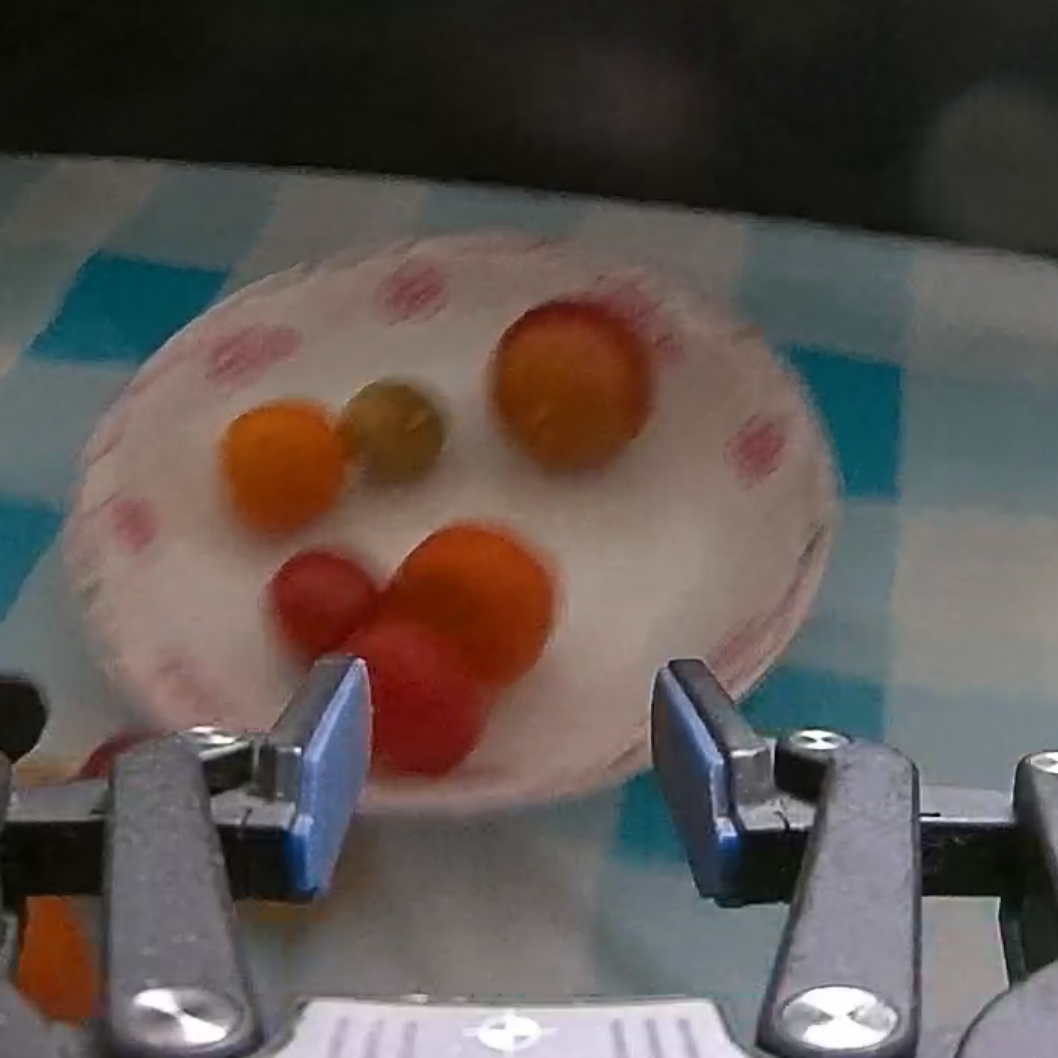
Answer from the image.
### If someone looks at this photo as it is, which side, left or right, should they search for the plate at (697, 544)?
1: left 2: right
2

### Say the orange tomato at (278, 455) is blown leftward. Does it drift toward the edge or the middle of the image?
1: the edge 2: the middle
1

